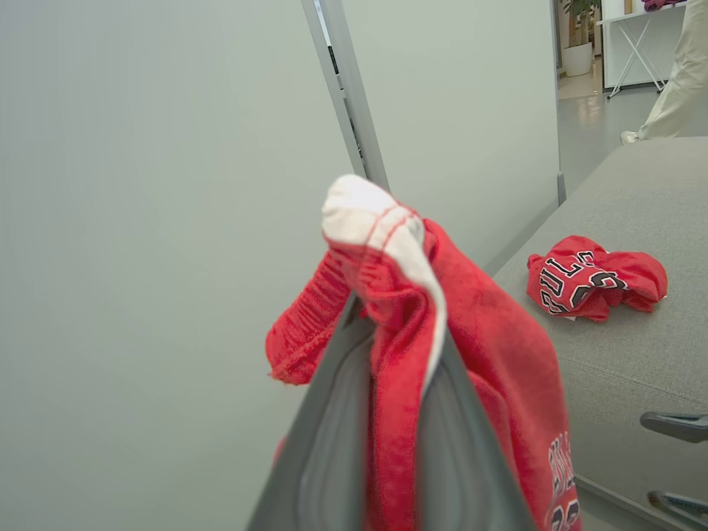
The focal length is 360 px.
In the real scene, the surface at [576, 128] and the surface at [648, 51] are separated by 103.4 cm, point to point.
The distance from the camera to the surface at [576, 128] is 267.5 cm.
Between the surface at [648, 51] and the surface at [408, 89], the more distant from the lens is the surface at [648, 51].
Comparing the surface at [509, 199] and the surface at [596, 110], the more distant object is the surface at [596, 110].
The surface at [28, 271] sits 47.1 cm from the camera.
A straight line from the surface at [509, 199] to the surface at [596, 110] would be 264.3 cm long.
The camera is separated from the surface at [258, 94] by 61.1 cm.
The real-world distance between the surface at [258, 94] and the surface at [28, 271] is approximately 41.4 cm.
